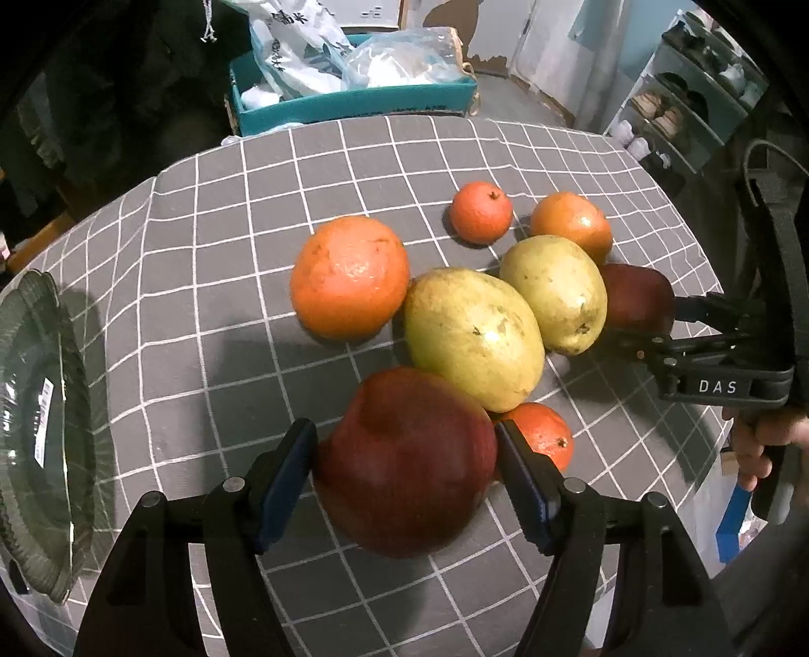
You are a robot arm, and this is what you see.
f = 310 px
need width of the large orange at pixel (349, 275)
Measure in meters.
0.053
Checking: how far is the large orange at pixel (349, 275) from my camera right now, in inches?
4.9
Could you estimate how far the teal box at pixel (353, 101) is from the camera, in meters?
0.305
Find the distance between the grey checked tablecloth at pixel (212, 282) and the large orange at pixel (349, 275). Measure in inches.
3.9
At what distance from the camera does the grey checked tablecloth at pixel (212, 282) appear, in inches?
6.2
